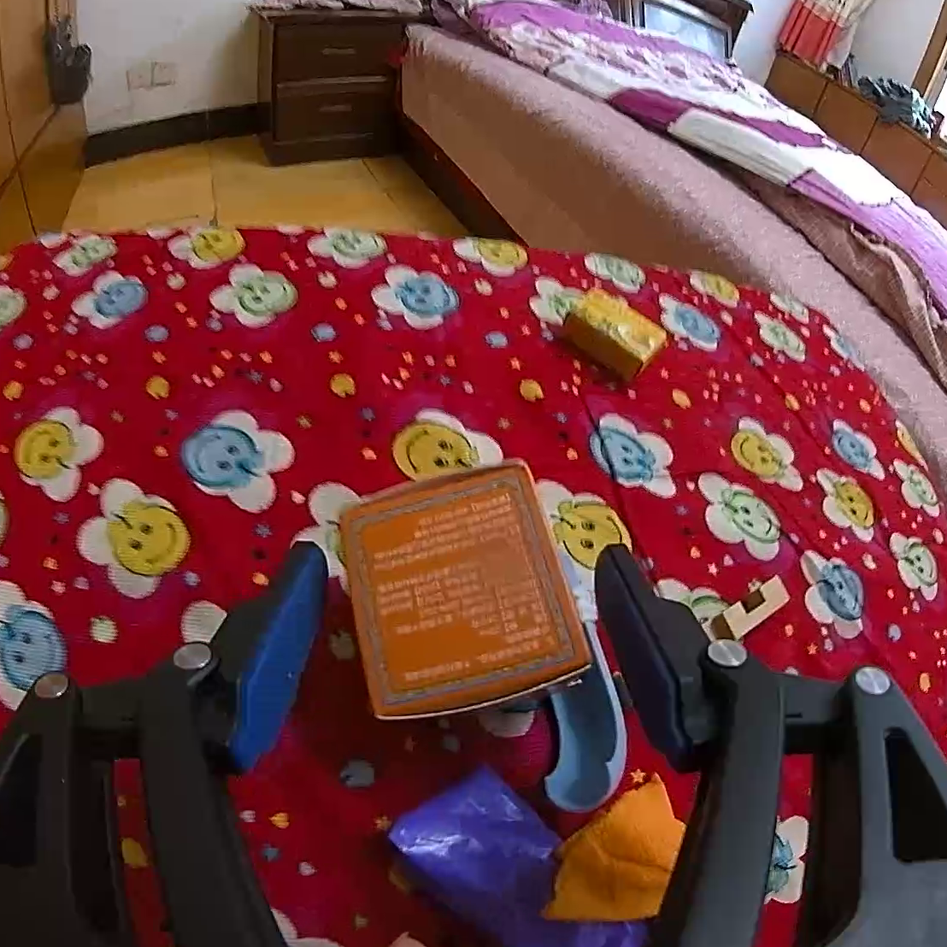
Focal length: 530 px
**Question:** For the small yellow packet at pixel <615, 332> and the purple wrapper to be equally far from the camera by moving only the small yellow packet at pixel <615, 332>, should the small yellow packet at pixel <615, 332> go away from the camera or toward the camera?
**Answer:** Toward the camera

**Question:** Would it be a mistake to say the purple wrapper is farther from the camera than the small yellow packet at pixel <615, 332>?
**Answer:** Yes

